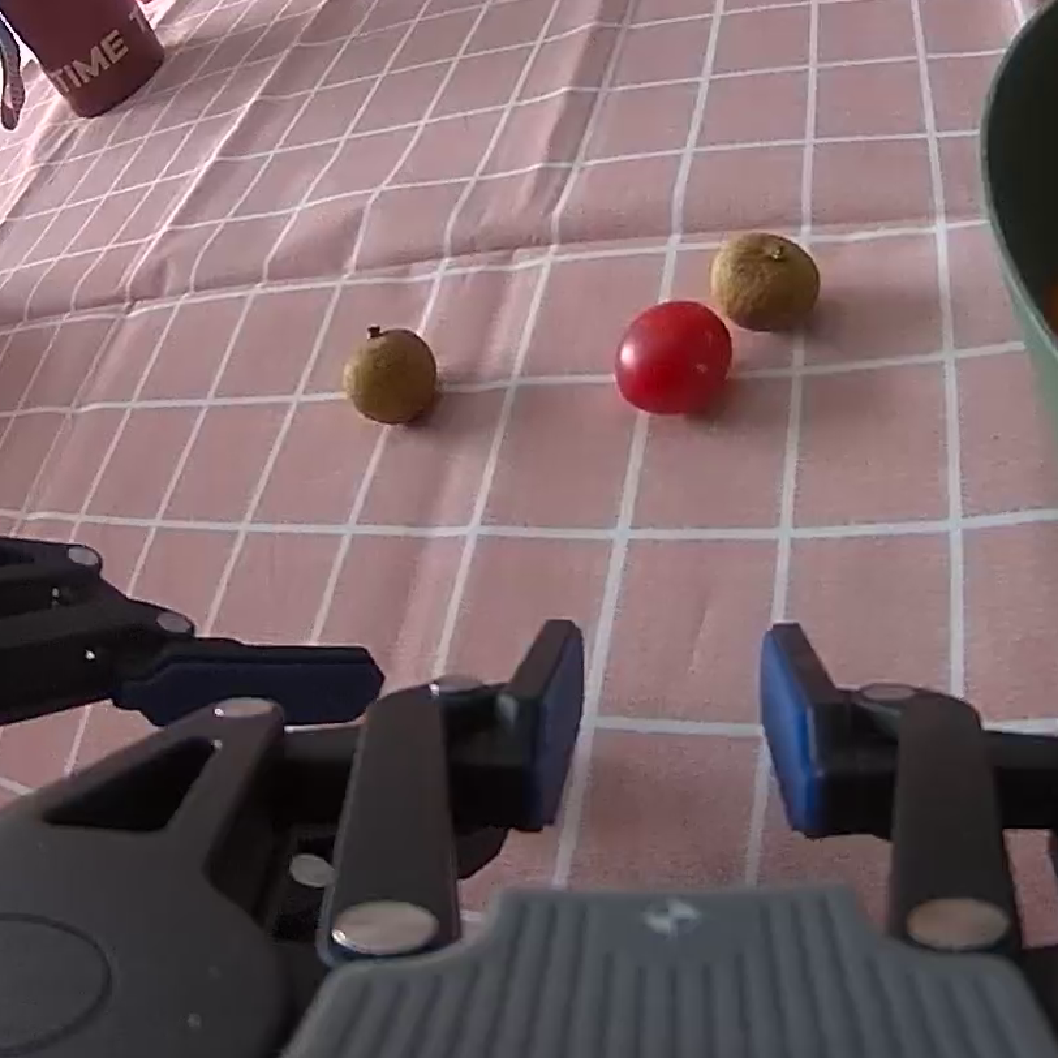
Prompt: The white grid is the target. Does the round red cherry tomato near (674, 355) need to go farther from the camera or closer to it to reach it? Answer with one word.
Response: farther

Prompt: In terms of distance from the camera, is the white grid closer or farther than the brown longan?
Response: farther

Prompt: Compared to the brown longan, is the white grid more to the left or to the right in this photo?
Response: left

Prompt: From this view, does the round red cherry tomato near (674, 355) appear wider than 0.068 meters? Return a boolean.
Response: False

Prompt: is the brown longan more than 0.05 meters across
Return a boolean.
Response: False

